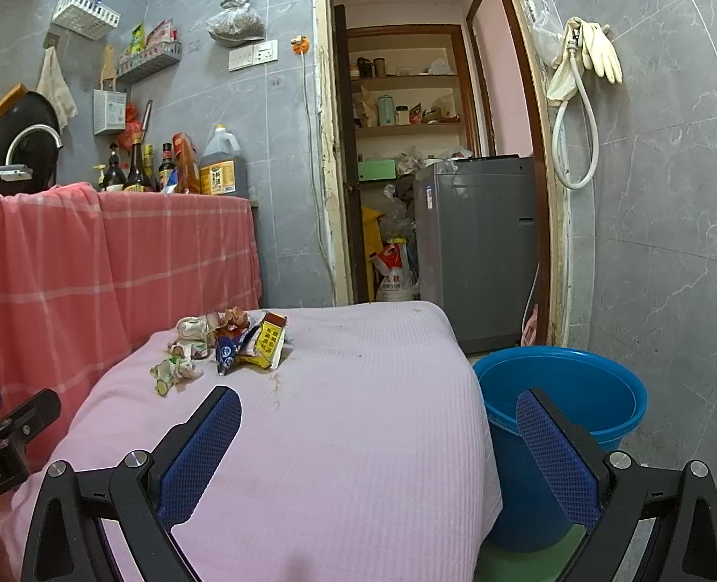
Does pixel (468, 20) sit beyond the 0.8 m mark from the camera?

Yes.

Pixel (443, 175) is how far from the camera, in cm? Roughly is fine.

Roughly 121 cm.

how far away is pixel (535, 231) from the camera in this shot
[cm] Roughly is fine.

Roughly 125 cm.

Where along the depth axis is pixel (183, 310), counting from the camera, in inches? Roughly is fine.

Roughly 23 in.

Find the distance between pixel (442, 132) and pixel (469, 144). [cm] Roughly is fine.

Roughly 21 cm.

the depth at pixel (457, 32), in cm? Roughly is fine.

Roughly 175 cm.

